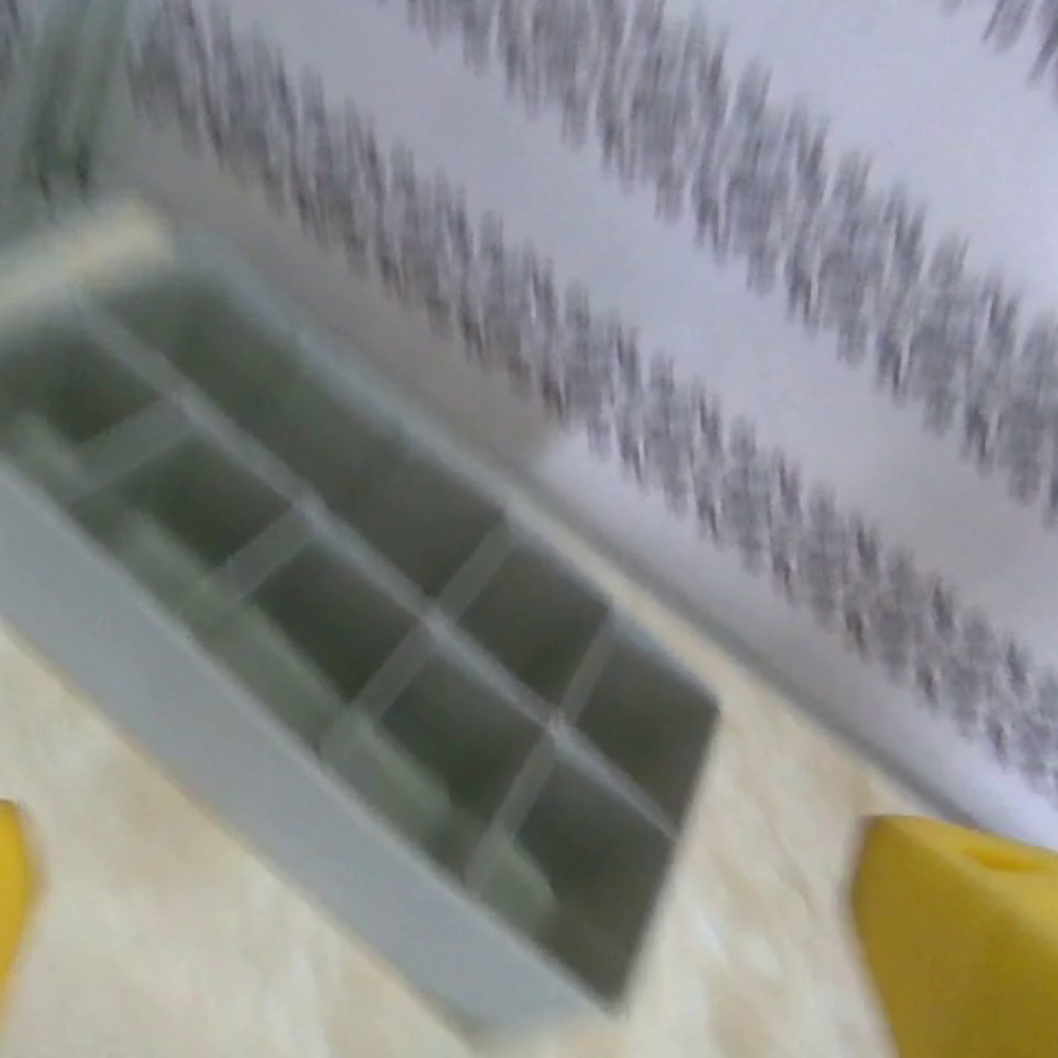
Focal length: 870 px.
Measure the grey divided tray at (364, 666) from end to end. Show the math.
Physical size: about 31.5 cm
Edges: (2, 326), (647, 927)
Apparent size = sqrt((647 - 2)^2 + (927 - 326)^2) = 882 px
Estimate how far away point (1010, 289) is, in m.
0.405
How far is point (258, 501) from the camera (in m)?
0.354
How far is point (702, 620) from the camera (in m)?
0.548
